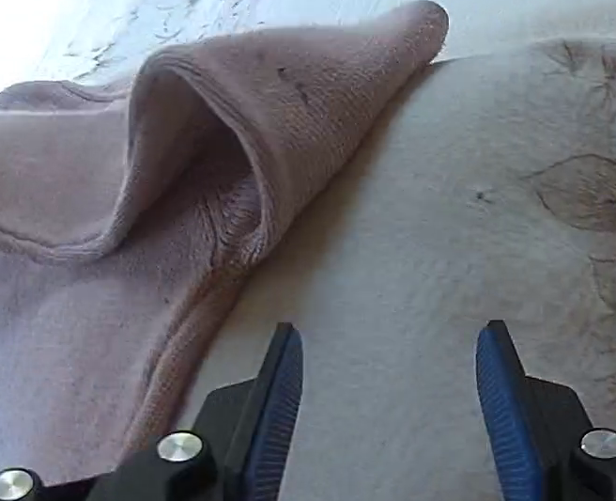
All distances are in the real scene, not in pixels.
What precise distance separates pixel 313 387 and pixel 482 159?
96mm

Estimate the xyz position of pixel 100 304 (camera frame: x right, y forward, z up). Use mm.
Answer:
(-90, 238, -24)

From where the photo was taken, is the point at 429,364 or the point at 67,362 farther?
the point at 67,362

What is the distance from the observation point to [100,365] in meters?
0.216

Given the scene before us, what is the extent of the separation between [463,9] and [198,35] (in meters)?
0.326

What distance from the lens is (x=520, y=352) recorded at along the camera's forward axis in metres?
0.163

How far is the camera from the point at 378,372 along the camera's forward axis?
0.551ft

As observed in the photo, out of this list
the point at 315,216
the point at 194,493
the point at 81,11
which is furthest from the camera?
the point at 81,11

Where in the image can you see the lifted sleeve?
[200, 132]

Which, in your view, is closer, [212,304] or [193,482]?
[193,482]

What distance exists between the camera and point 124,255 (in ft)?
0.798

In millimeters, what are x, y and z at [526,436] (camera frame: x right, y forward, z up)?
(32, 80, -29)

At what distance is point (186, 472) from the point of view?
3.02 inches

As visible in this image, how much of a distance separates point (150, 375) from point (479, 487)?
0.113 m

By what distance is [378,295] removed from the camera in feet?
0.591

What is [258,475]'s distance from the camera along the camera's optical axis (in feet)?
0.268

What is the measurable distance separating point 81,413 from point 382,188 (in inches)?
5.66

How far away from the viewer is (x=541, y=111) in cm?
19.2
